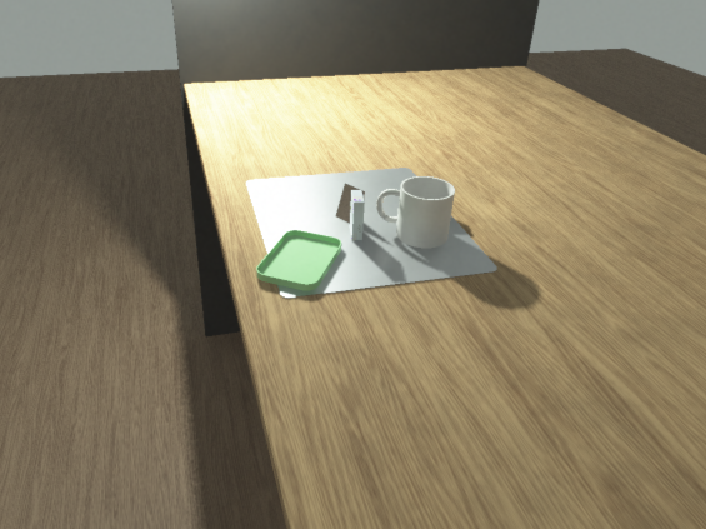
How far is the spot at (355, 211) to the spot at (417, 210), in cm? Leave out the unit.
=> 9.8
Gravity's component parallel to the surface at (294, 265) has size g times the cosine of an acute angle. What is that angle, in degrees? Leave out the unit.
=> 90
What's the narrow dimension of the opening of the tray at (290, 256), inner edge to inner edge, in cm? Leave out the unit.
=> 9.4
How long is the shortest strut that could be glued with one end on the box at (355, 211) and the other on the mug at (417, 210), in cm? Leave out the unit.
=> 2.6
